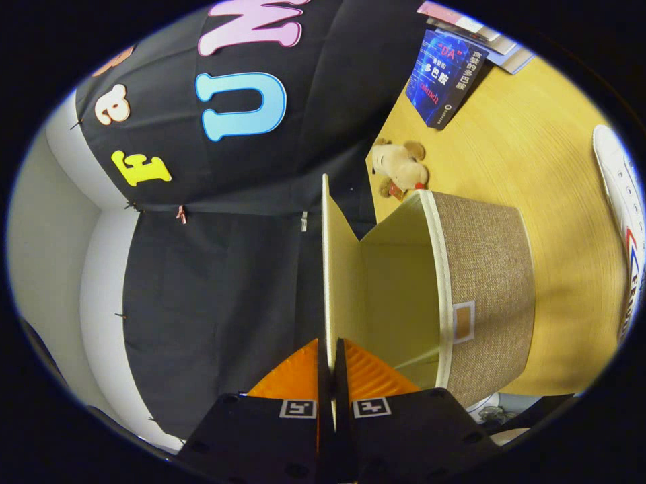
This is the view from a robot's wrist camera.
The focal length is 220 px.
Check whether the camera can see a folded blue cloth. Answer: No.
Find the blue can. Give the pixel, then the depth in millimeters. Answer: Not found.
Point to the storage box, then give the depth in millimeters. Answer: (486,289), 149 mm
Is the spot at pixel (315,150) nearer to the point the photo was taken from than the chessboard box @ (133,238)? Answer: No chessboard box visible.
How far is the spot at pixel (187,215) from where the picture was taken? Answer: 1082 mm.
